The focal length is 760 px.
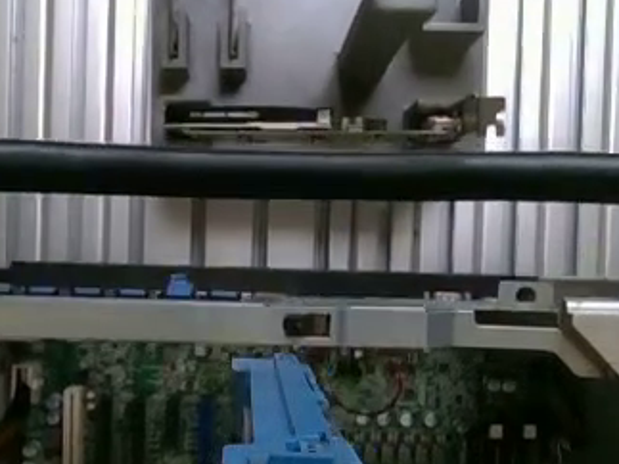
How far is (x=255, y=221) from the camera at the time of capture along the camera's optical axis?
484 mm

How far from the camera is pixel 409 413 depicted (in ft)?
1.514

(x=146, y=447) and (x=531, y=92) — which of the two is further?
(x=531, y=92)

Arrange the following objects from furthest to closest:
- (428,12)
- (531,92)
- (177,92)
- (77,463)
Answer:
(531,92) > (177,92) > (77,463) > (428,12)

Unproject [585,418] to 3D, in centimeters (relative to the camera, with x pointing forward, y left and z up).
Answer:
(41.6, -15.0, -10.2)

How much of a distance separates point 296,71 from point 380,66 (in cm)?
5.8

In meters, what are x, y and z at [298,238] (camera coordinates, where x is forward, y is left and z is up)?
(0.486, 0.008, -0.005)

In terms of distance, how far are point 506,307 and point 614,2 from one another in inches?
10.61

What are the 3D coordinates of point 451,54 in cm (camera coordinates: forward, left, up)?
(48.9, -8.7, 10.9)

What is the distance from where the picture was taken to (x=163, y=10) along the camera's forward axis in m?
0.463

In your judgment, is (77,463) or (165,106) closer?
(165,106)

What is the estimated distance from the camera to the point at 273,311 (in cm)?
31.4

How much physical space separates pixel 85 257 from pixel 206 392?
0.115 m

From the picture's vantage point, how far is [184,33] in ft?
1.503

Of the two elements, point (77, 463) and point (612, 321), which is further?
point (77, 463)

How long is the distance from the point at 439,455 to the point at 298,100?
23.5 centimetres

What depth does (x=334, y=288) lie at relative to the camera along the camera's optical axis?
471 millimetres

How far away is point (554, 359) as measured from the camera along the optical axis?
45.9 centimetres

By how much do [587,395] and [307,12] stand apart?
280mm

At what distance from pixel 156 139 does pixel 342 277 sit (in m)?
0.144

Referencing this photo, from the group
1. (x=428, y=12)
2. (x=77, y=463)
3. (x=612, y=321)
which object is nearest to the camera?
(x=612, y=321)

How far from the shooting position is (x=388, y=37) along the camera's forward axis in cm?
39.1

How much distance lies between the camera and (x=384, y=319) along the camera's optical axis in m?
0.318
